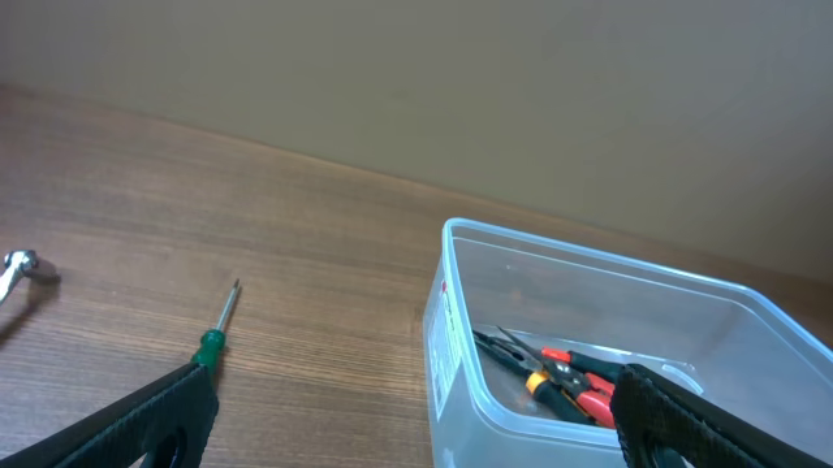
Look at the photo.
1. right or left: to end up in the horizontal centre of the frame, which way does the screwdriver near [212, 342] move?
right
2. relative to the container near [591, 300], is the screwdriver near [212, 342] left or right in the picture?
left
